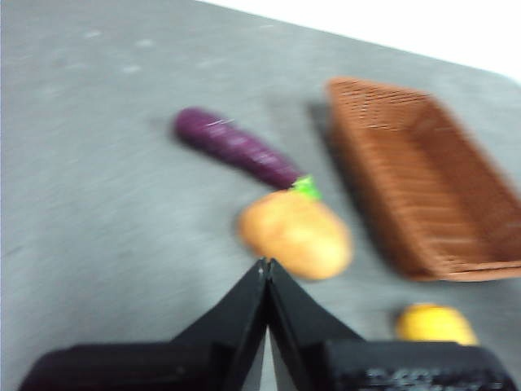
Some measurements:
<question>Pushing the corn at (435, 325) in a straight line until it touches the eggplant at (237, 148): which way does the corn at (435, 325) travel in the camera's view, right or left?
(A) left (B) right</question>
<answer>(A) left</answer>
<question>After spinning the image a half circle, would the basket at (423, 191) lie left or right of centre?
(A) left (B) right</question>
<answer>(A) left</answer>
<question>Suppose the gripper grabbed at its current spot and missed the corn at (435, 325); from the camera's view, was the miss to the right or left of the corn at (435, 325)?
(A) left (B) right</question>
<answer>(A) left</answer>
